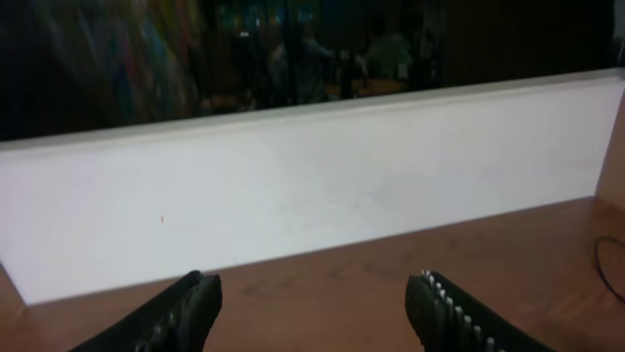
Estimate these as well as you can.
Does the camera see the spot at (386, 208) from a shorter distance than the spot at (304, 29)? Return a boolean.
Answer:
False
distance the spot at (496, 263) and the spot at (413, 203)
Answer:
The vector from the spot at (496, 263) to the spot at (413, 203) has a length of 24.2cm.
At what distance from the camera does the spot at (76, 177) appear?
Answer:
From where the picture was taken, the spot at (76, 177) is about 67.4cm away.
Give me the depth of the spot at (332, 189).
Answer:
The distance from the camera to the spot at (332, 189) is 80.1cm.
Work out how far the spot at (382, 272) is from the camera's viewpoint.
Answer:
From where the picture was taken, the spot at (382, 272) is about 76.7cm away.
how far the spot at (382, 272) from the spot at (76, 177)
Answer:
The Euclidean distance from the spot at (382, 272) to the spot at (76, 177) measures 71.8cm.
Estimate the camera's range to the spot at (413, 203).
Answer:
Relative to the camera, the spot at (413, 203) sits at a depth of 86.8cm.
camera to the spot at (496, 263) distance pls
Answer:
In camera coordinates, the spot at (496, 263) has a depth of 76.3cm.
